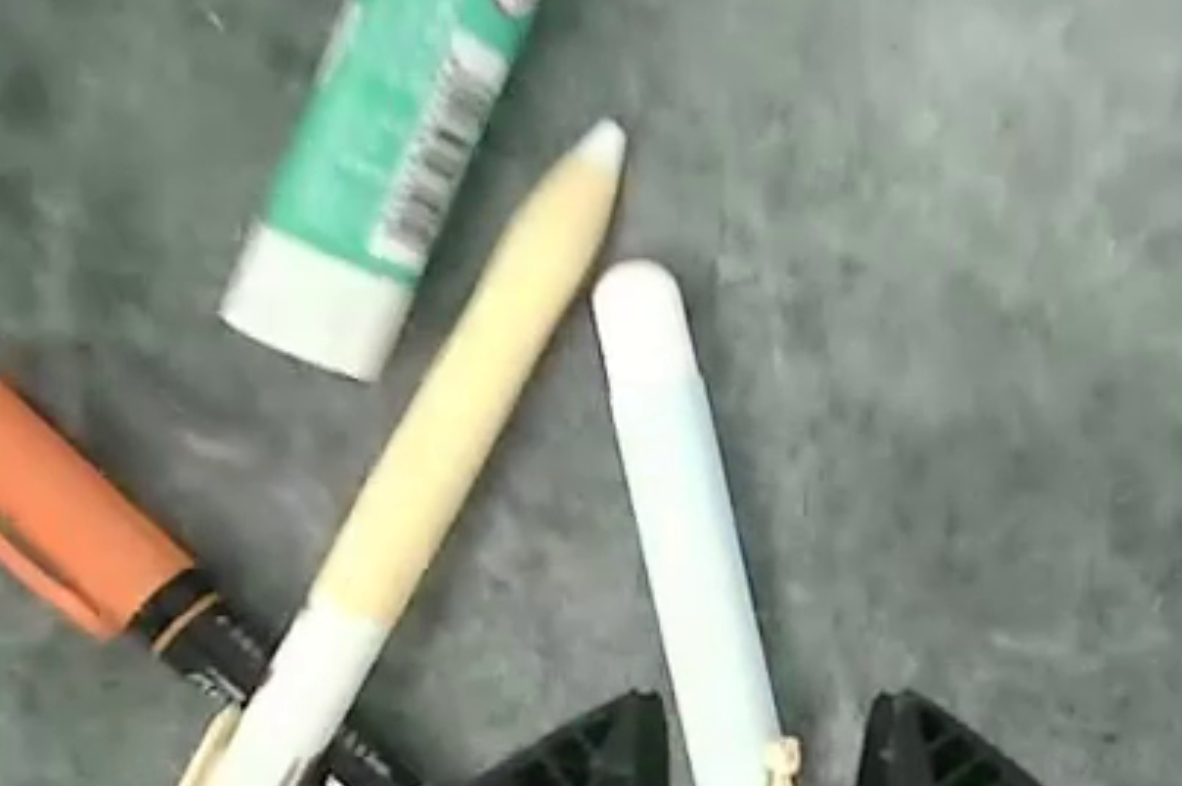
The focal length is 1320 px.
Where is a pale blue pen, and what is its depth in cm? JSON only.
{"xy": [699, 582], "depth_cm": 16.1}
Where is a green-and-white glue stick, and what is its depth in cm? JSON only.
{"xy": [417, 95], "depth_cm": 15.1}
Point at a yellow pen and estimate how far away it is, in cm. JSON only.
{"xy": [417, 508], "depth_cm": 15.8}
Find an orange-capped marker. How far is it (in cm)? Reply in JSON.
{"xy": [39, 497], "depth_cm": 16.1}
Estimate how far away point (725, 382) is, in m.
0.17
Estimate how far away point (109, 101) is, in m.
0.17
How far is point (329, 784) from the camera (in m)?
0.16
